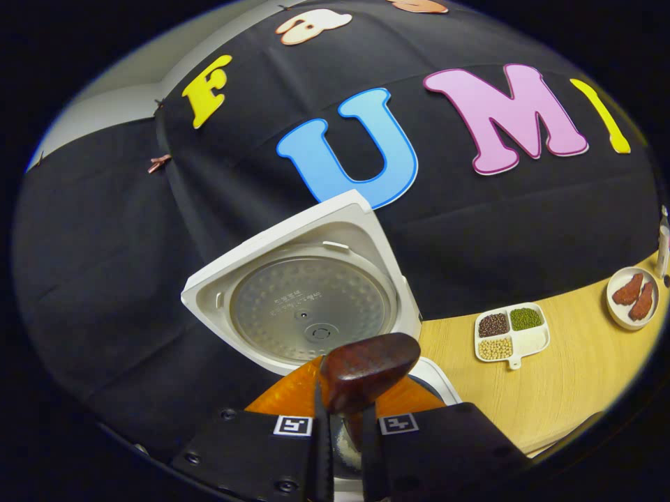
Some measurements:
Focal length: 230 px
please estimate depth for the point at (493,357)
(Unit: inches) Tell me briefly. It's 11.3 in away.
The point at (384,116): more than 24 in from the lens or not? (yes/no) No
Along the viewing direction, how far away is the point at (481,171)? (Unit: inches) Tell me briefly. About 14.9 in.
